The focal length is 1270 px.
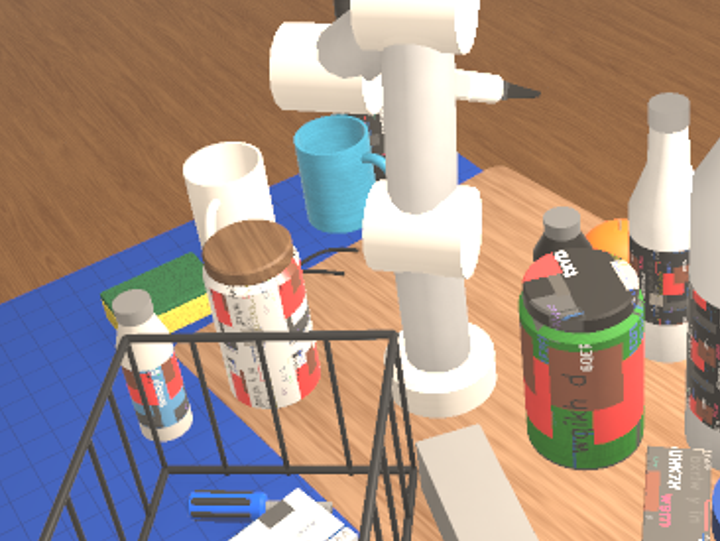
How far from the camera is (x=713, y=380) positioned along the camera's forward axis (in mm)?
903

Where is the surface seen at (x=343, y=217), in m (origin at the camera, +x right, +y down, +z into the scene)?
(-0.016, -0.052, 1.237)

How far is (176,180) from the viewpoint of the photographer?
2761 mm

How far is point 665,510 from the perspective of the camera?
88.4cm

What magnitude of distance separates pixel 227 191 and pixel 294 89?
22.7cm

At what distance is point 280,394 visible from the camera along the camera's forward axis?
104.8cm

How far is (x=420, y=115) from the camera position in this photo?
2.959 feet

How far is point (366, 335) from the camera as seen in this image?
90.1cm

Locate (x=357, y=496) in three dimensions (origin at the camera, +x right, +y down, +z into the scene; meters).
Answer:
(-0.002, 0.172, 0.978)

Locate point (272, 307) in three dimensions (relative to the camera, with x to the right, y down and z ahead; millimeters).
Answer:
(-68, 29, 995)

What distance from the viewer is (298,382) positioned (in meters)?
1.05

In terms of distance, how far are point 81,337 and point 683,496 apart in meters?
0.56

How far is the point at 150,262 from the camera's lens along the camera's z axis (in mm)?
1251

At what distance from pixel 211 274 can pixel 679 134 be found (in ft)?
1.22

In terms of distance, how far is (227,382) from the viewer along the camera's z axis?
109.8 cm
